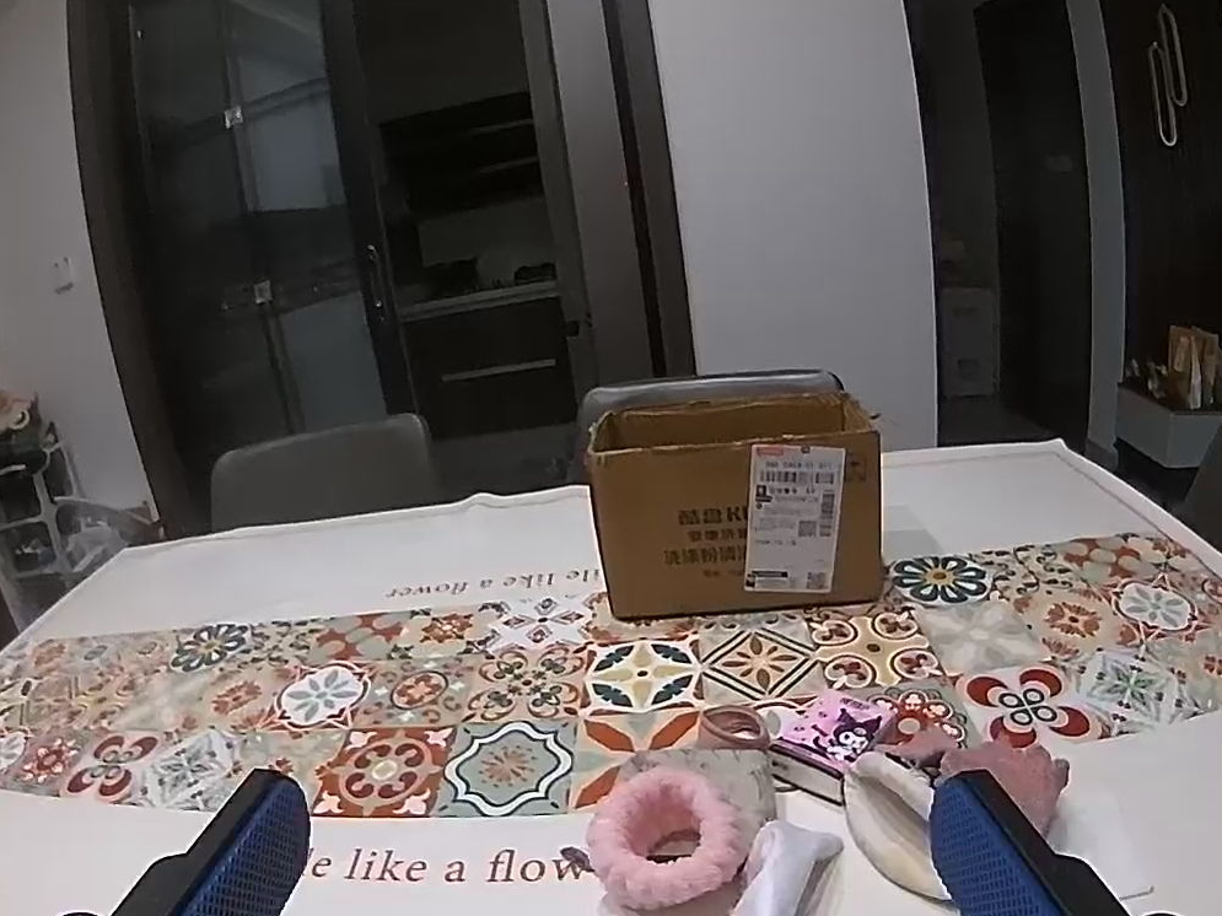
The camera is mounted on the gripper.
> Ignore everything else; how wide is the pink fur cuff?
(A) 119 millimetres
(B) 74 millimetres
B
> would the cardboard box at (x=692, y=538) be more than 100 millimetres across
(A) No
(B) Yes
B
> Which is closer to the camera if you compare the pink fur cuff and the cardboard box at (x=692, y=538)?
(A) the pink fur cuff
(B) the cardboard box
A
